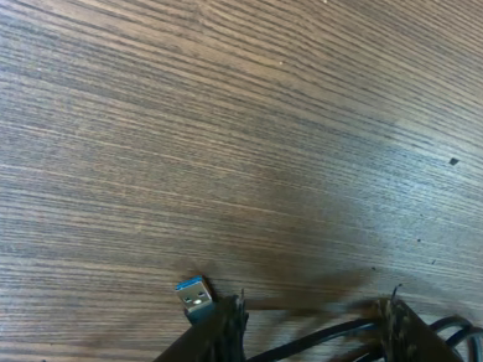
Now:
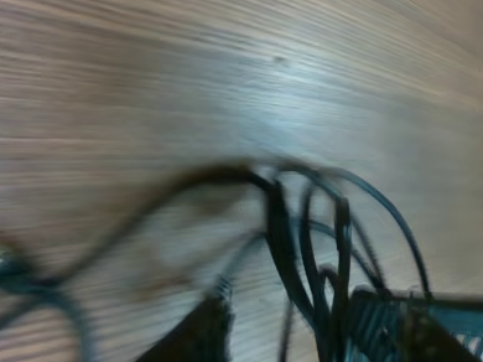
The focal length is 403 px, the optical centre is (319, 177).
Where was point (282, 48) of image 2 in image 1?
[459, 151]
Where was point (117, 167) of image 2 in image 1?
[295, 240]
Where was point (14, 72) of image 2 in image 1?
[243, 150]
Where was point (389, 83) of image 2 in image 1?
out of view
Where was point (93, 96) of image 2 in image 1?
[293, 175]
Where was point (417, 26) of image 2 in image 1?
out of view
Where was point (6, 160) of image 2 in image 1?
[218, 219]
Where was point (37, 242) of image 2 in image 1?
[220, 293]
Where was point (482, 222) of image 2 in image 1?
out of view
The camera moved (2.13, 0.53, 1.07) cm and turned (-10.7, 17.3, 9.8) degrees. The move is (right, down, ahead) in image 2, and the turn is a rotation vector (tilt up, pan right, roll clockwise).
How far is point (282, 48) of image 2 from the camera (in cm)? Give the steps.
Match in image 1: (459, 151)
Lens distortion: small
Without the rotation = (459, 151) rotated by (10.7, -17.3, -9.8) degrees = (322, 64)
Disparity in x = 322 - 282 = 40 px
Pixels from centre = 322 - 319 = 3 px
Depth = (focal length * move right - pixels from centre * move ahead) / disparity = (403 * 2.13 - 3 * 1.07) / 40 = (858.39 - 3.21) / 40 = 855.18 / 40 = 21.4 cm
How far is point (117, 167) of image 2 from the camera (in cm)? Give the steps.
Match in image 1: (295, 240)
Lens distortion: small
Without the rotation = (295, 240) rotated by (10.7, -17.3, -9.8) degrees = (174, 180)
Disparity in x = 174 - 117 = 57 px
Pixels from centre = 174 - 319 = -145 px
Depth = (focal length * move right - pixels from centre * move ahead) / disparity = (403 * 2.13 - (-145) * 1.07) / 57 = (858.39 - (-155.15)) / 57 = 1013.54 / 57 = 17.8 cm
